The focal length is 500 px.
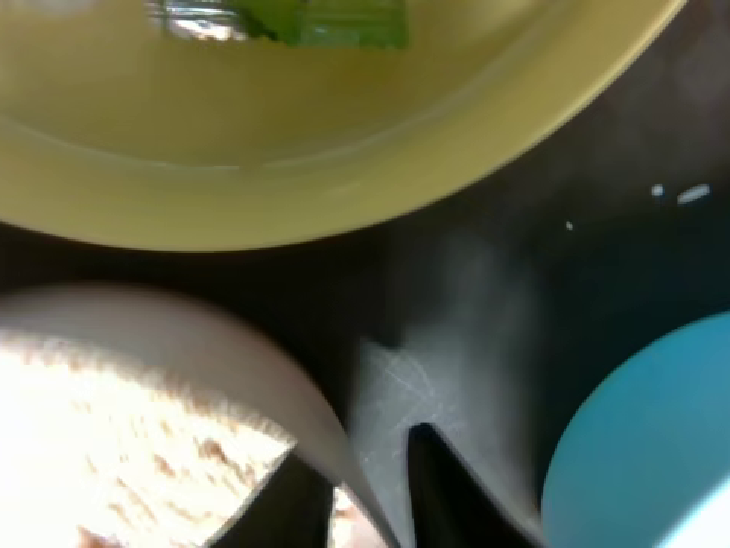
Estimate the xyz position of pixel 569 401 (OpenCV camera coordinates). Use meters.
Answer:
(0.050, 0.031, 0.121)

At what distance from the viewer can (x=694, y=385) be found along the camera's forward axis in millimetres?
96

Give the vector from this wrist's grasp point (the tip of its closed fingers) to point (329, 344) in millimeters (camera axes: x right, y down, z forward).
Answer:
(-7, -18, 15)

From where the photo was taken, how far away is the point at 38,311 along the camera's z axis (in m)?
0.096

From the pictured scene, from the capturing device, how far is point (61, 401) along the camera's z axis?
0.098m

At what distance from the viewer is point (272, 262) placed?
103mm

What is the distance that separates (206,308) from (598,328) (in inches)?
3.49

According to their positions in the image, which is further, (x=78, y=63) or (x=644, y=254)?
(x=644, y=254)

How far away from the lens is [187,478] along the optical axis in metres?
0.106

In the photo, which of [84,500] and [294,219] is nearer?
[294,219]

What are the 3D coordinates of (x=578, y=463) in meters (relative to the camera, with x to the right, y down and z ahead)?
(0.048, 0.042, 0.110)

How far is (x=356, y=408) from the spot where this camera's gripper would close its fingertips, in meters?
0.021

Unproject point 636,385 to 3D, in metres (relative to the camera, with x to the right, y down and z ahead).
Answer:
(0.060, 0.025, 0.108)

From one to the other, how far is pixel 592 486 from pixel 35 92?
13.1cm

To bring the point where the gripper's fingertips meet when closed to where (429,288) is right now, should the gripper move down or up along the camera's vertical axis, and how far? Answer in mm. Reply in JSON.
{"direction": "up", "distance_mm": 31}

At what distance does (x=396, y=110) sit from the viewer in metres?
0.091

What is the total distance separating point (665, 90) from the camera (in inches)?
3.84

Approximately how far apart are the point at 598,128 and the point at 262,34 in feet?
0.221

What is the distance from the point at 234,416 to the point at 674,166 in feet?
0.342

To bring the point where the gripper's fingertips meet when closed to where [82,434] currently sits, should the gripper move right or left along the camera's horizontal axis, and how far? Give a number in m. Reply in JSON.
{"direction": "left", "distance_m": 0.057}

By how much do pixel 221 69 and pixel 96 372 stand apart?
0.062m

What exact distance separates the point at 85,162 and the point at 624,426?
0.388 feet

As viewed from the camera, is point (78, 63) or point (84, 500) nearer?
point (78, 63)

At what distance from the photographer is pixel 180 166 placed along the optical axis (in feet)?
0.302

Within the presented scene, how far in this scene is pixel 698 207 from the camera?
106 millimetres
